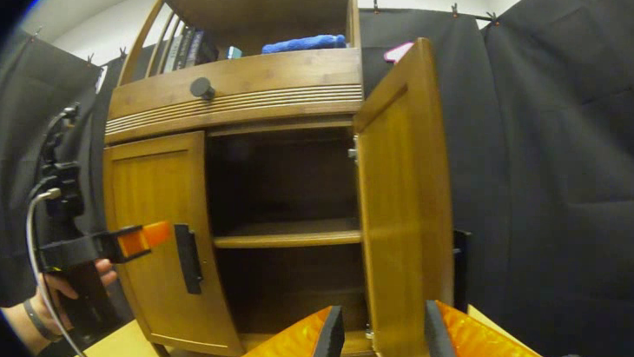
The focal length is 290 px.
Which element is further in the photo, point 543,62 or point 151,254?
point 543,62

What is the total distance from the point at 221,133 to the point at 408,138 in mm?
380

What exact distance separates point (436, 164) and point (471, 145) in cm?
94.9

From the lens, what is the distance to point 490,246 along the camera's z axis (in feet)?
3.003

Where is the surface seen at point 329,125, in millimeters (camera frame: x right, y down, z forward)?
(20, -106, 483)

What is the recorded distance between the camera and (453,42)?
99.8 cm

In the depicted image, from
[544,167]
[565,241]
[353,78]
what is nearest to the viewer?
[353,78]

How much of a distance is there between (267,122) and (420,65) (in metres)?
0.347

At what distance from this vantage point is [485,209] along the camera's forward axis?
3.058ft

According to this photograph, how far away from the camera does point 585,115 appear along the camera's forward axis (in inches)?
22.03

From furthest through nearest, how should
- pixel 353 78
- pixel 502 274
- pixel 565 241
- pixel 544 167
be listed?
1. pixel 502 274
2. pixel 544 167
3. pixel 565 241
4. pixel 353 78

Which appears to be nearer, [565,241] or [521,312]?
[565,241]

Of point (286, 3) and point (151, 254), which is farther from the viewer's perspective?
point (286, 3)

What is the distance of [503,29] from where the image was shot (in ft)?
2.910

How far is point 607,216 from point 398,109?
0.844 metres

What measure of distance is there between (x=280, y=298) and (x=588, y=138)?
3.815ft

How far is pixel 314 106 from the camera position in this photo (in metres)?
0.467

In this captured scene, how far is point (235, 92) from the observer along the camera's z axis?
1.597ft

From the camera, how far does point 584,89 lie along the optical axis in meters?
0.548

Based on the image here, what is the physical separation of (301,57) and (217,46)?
0.632 meters

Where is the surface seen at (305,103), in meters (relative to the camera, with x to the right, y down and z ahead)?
(-0.024, -0.147, 0.470)

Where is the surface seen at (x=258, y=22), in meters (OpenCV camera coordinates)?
(-0.237, -0.614, 0.823)

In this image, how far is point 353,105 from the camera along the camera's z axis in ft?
1.507
